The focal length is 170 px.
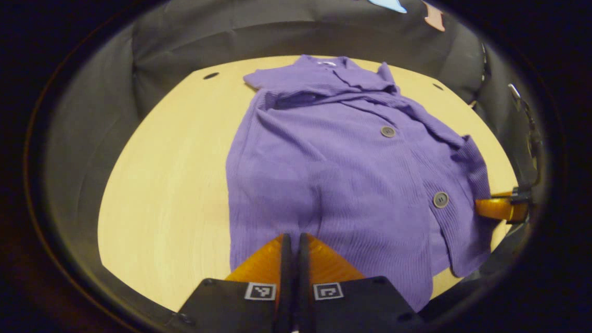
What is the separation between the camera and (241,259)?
0.441 ft

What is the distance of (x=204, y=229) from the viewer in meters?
0.16

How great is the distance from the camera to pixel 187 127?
269 mm

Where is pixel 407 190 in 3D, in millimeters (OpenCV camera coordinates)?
(141, 34, 174)

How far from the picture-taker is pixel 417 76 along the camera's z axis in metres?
0.47

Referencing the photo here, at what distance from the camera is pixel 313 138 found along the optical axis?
22.4cm

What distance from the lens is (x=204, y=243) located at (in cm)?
14.8

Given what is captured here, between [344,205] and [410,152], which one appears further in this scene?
[410,152]

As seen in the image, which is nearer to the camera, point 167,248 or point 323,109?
point 167,248

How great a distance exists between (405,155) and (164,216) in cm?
35.5

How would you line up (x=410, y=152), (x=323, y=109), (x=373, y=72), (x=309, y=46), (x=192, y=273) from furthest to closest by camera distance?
(x=309, y=46), (x=373, y=72), (x=323, y=109), (x=410, y=152), (x=192, y=273)

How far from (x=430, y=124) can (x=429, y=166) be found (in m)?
0.12

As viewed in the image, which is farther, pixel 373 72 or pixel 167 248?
pixel 373 72

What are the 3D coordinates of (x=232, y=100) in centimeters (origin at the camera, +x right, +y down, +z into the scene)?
(-13.6, -16.2, 31.2)

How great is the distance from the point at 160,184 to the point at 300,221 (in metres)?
0.22

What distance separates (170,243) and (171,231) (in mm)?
18

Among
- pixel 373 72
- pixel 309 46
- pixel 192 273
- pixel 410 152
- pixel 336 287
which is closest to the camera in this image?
pixel 336 287

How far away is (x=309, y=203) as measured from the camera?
0.17 m

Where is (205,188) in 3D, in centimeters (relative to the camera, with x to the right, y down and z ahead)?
(-11.8, 3.1, 19.1)

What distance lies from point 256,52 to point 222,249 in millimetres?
734

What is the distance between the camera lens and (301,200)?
170 mm

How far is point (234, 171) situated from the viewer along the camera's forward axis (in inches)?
7.56

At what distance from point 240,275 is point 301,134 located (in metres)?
0.20
